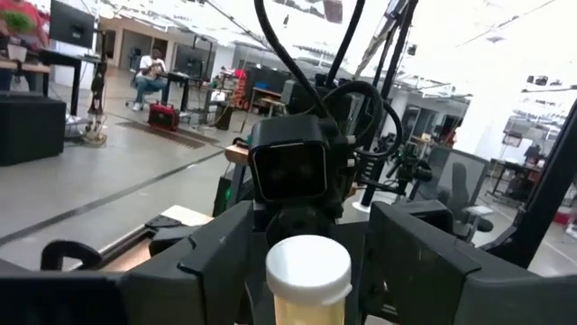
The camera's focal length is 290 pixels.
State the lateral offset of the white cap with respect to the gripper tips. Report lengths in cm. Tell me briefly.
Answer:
Estimate: 0.5 cm to the left.
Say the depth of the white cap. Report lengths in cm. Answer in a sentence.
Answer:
That's 9.1 cm.
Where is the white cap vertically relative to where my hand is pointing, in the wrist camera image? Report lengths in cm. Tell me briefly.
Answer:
0.3 cm down relative to the gripper axis.
